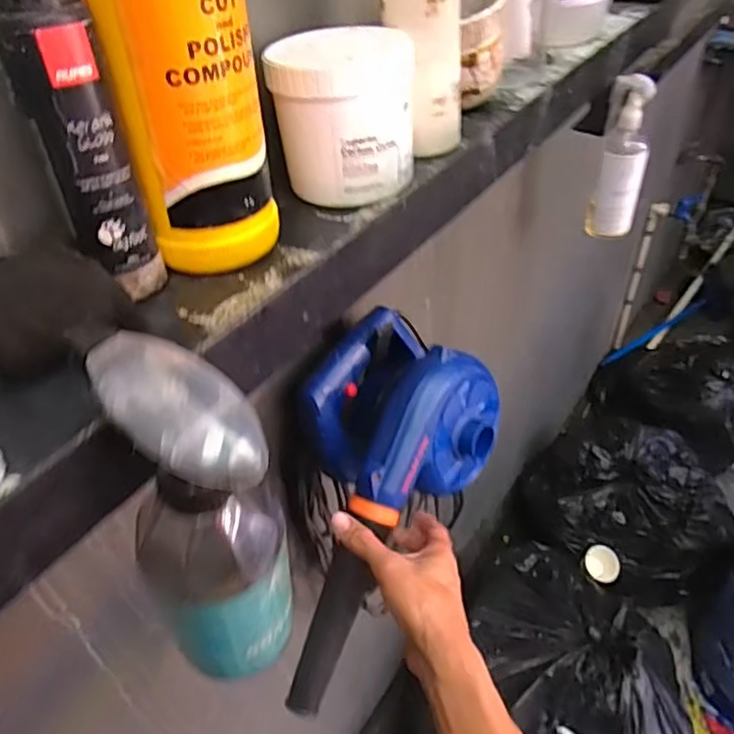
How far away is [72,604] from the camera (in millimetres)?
501

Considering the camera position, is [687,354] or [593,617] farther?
[687,354]

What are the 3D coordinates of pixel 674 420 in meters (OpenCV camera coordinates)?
(0.806, 0.141, 1.652)

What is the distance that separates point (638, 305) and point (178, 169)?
2.083 metres

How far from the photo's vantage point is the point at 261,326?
312 millimetres

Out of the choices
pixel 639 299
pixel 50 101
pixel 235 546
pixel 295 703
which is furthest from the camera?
pixel 639 299

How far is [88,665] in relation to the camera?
0.540m

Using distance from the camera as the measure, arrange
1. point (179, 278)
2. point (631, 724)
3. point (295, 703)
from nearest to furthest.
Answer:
point (179, 278) < point (295, 703) < point (631, 724)

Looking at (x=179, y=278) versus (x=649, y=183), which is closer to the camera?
(x=179, y=278)

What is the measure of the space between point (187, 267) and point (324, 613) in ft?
1.134

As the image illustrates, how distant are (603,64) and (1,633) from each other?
686mm

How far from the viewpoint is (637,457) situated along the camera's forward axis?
1477 millimetres

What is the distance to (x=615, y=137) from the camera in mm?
886

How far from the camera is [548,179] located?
984 mm

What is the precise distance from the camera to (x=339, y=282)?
0.354 metres

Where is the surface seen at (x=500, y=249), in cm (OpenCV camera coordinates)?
(20.3, -17.9, 96.0)

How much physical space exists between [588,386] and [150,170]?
6.118 ft

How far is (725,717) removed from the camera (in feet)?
4.702

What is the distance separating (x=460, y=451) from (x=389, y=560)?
16.1 cm

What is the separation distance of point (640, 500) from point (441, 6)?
4.185ft

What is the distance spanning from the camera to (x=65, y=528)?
10.15 inches

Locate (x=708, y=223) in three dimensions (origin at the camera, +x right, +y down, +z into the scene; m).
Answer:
(1.359, -0.571, 2.509)

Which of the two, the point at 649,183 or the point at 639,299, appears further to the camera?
the point at 639,299
